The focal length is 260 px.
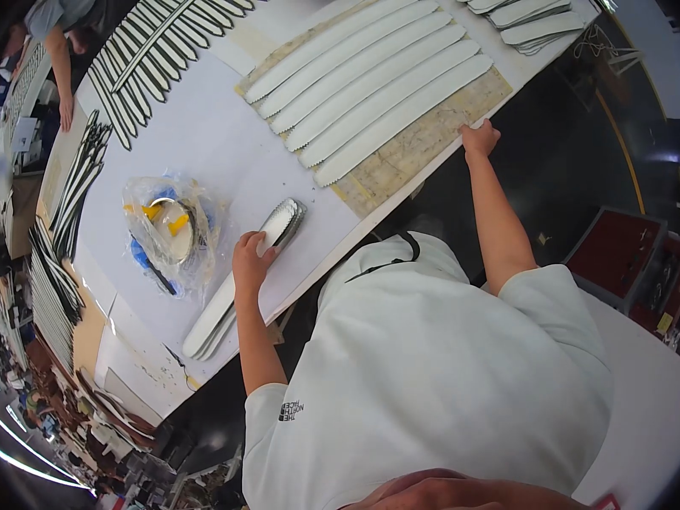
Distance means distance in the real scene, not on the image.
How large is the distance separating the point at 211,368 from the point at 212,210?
19.55 inches

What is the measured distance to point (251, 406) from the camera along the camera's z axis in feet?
1.243

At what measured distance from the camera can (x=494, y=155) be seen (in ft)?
4.450

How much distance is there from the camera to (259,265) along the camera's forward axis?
520mm

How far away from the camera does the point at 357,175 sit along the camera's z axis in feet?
1.846

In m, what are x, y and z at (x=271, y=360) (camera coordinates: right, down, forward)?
(-0.133, 0.207, 0.470)

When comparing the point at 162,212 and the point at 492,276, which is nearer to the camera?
the point at 492,276

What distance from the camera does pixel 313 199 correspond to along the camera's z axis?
1.909 feet

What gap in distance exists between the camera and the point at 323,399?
242 millimetres

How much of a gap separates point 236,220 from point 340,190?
10.16 inches

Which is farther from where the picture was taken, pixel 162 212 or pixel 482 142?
pixel 162 212

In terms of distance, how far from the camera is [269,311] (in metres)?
0.651

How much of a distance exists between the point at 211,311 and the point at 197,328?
0.288 ft

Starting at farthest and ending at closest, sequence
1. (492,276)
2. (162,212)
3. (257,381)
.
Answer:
1. (162,212)
2. (257,381)
3. (492,276)

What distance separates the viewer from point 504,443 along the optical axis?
4.99 inches

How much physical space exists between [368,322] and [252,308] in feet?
0.831

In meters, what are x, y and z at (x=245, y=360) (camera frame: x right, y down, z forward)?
(-0.180, 0.202, 0.448)

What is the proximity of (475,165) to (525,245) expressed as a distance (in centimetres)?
18.4

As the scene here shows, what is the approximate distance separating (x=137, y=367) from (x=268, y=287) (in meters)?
0.750

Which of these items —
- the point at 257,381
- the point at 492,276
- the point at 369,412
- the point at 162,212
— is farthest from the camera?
the point at 162,212

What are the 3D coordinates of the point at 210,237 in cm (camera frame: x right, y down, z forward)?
(-29.8, -3.7, 54.8)

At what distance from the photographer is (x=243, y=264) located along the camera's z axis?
497 millimetres
